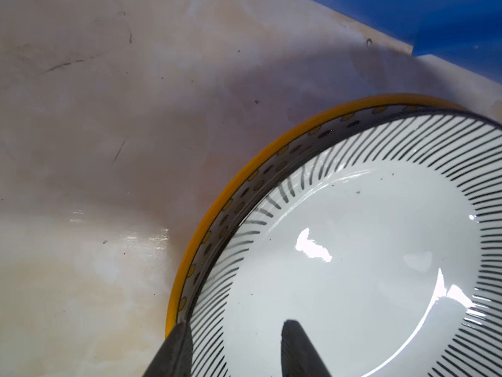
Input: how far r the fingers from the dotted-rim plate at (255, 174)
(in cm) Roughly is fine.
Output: 6 cm
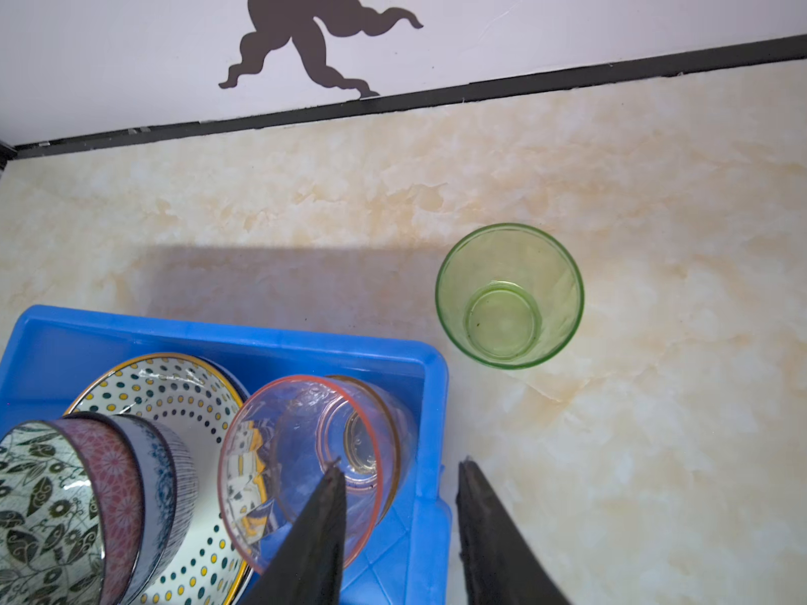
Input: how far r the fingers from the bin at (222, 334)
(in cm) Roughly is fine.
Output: 18 cm
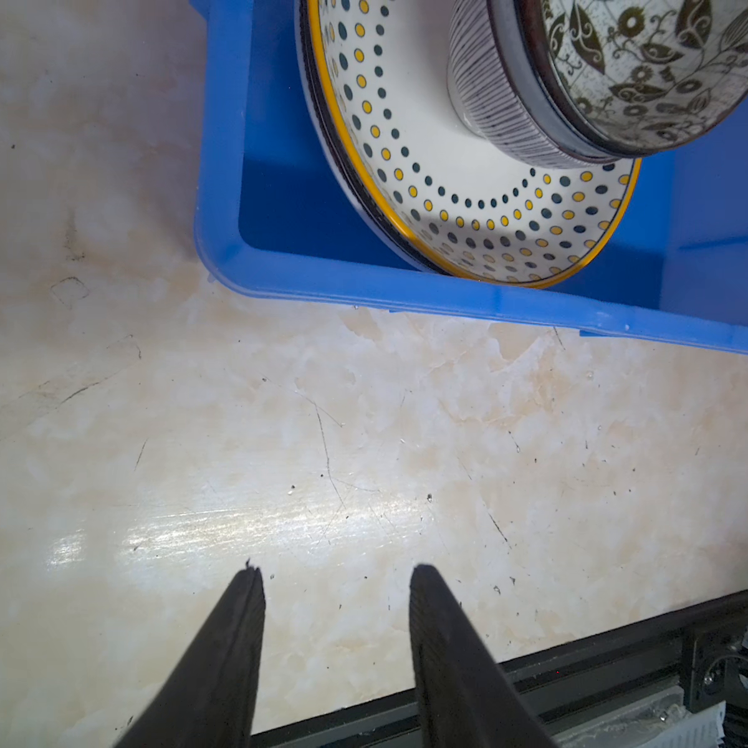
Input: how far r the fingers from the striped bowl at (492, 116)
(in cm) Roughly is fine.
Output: 18 cm
